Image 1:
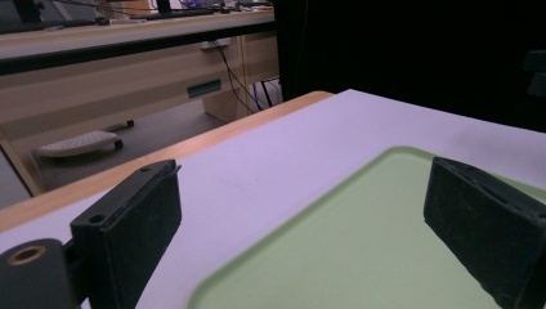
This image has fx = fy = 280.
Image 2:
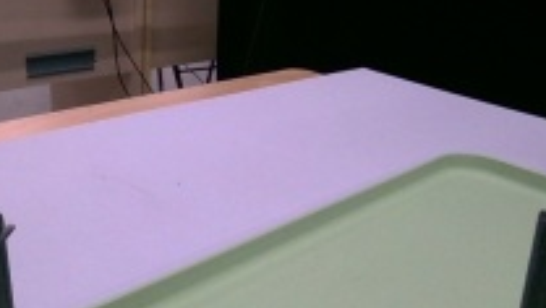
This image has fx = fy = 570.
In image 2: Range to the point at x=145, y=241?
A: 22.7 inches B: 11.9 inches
B
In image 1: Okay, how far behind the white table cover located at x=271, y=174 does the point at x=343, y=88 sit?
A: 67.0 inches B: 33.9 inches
B
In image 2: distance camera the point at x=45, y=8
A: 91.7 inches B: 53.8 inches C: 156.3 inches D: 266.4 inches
B
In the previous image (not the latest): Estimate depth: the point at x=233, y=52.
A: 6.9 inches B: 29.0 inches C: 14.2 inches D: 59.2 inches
D
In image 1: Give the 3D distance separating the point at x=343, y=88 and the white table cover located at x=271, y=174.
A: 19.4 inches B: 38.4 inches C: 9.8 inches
B
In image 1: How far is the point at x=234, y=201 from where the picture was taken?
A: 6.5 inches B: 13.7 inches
B
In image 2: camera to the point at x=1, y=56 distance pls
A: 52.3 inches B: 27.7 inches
A
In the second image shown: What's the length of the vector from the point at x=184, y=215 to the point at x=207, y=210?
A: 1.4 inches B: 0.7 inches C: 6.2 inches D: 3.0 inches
B
